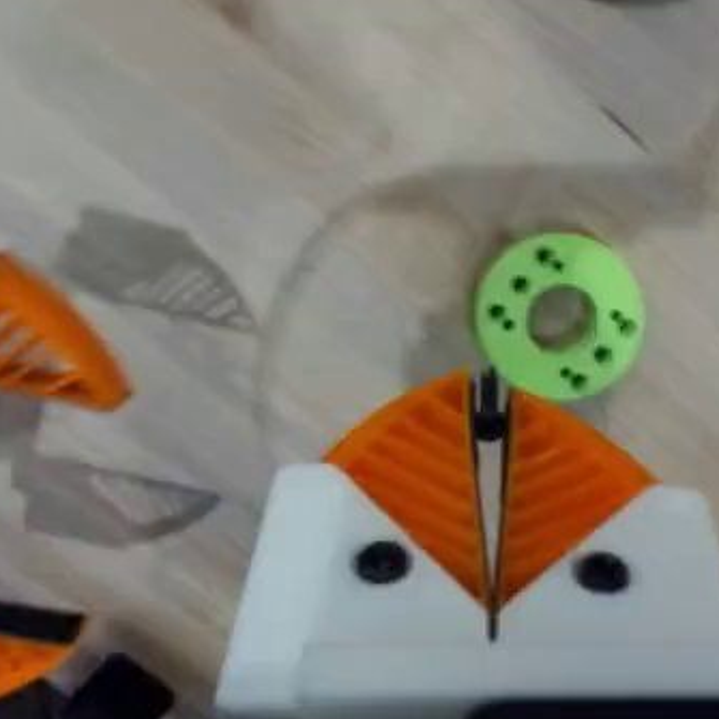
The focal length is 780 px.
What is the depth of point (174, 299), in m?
0.413
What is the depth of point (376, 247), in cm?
41.4
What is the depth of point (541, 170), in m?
0.412
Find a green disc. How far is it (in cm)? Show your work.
Position in the image: (559, 265)
Endpoints: (475, 317), (644, 317)
Span in pixels = 644 − 475 = 169 px
Actual span ≈ 8.9 cm
Depth = focal length × actual span ÷ span in pixels = 780 × 8.9 ÷ 169 = 41.1 cm
